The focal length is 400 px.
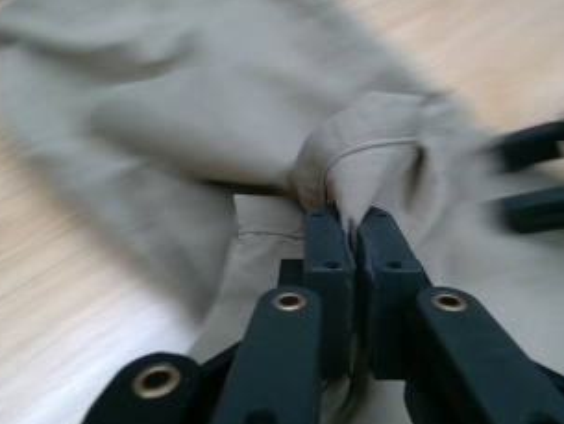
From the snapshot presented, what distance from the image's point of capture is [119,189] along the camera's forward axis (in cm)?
21.6

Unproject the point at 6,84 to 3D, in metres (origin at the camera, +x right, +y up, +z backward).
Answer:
(-0.172, 0.080, -0.261)

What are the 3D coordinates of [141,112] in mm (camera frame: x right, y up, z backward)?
(-78, 56, -229)

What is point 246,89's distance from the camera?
246 mm

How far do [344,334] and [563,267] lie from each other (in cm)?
17.8

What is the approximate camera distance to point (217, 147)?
215 mm

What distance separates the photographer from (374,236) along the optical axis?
9.8 cm

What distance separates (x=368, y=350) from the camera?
0.082 meters

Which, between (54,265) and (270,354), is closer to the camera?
(270,354)

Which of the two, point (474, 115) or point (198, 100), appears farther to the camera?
point (474, 115)

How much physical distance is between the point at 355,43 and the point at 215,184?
15.2 centimetres

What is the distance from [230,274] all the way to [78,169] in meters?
0.108

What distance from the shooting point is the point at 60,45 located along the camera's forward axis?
27.3 centimetres

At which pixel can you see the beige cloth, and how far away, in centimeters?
(193, 113), 22.8 centimeters

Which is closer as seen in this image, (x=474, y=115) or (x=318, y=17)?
(x=474, y=115)

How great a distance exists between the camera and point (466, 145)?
0.243 meters

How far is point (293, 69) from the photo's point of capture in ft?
0.865

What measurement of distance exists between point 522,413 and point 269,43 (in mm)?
275
